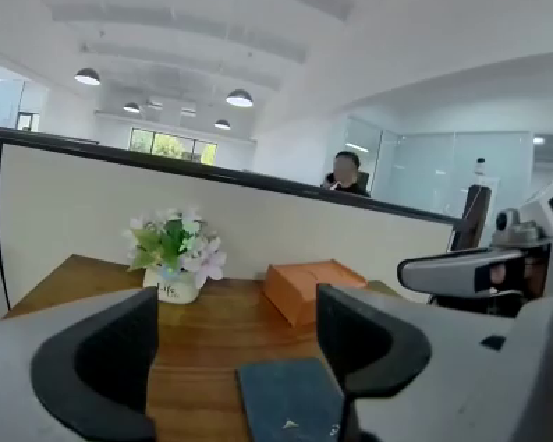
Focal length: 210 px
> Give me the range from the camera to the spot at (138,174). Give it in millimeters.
I'd say 405mm.
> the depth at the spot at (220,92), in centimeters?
The depth is 457.2cm.
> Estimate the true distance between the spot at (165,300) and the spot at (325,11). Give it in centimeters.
Just about 379.2cm.
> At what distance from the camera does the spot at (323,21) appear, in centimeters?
Looks like 238.3cm.
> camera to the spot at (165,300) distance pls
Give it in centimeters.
Depth: 38.4cm.
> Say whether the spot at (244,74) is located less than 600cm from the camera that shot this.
Yes
